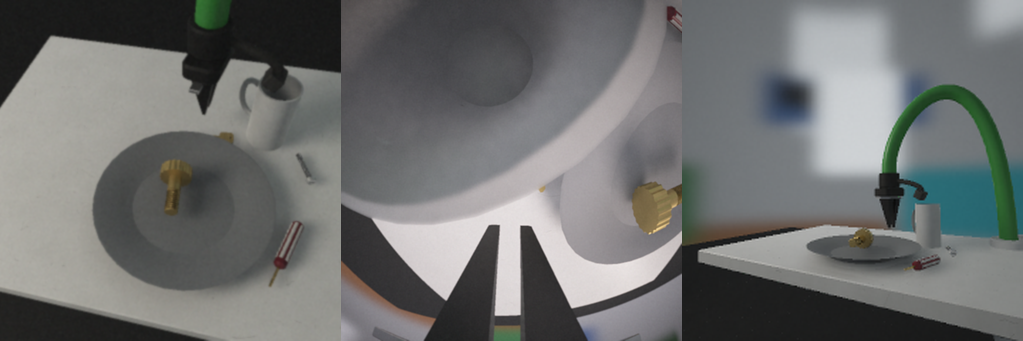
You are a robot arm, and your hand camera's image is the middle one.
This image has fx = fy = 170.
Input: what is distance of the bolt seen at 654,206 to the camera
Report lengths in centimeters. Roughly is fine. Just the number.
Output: 11
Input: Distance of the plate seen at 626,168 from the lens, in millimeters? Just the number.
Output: 132
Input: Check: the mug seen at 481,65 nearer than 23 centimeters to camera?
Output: Yes
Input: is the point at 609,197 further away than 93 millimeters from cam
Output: Yes
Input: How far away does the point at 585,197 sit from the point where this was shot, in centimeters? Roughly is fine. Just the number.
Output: 13
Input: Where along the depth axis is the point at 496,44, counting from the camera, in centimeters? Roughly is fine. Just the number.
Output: 9
